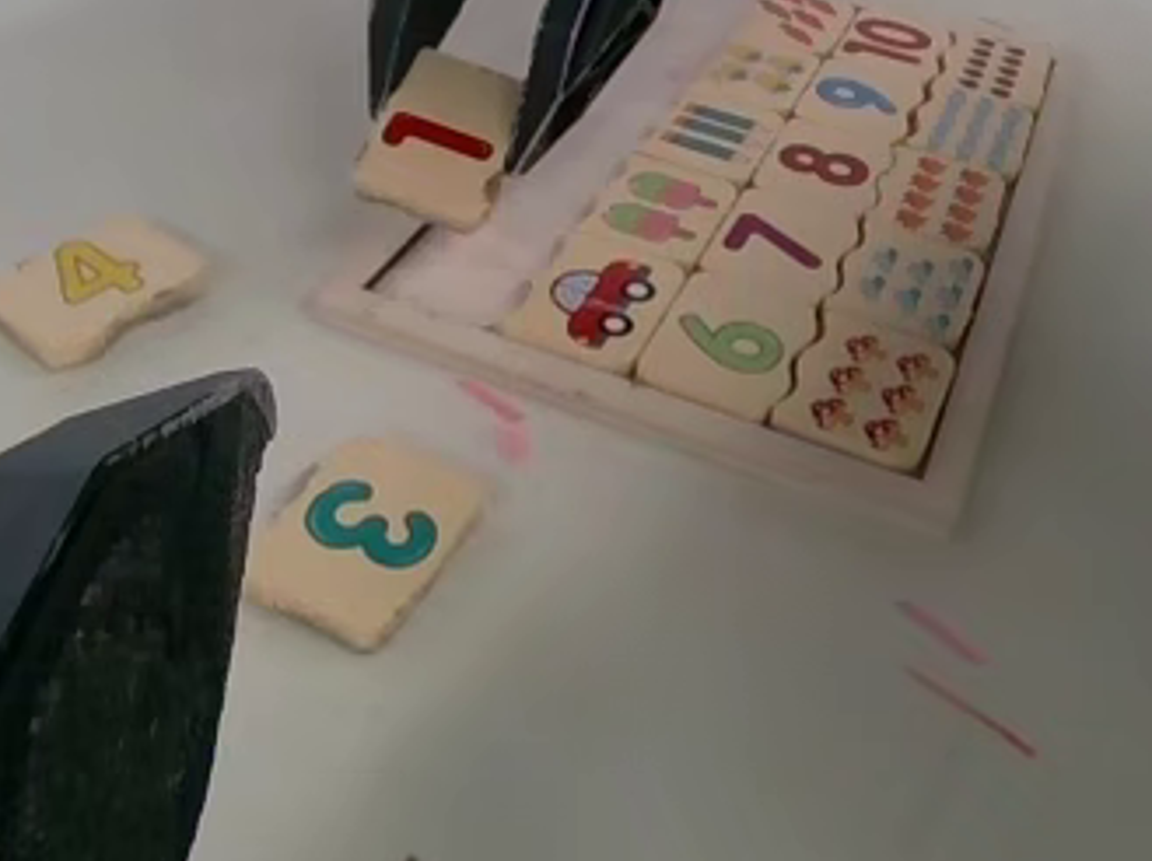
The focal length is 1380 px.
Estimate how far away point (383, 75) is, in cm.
28.4
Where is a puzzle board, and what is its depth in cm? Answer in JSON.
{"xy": [730, 85], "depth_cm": 35.0}
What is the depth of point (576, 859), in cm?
18.2
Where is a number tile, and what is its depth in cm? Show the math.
Position in the image: (435, 155)
Edge pixels: (413, 216), (471, 65)
Size in pixels = √((471 - 413)² + (216 - 65)²) = 162 px
Real size ≈ 3.4 cm
Distance = focal length × real size / size in pixels = 1380 × 3.4 / 162 = 29.0 cm
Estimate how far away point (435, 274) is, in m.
0.27
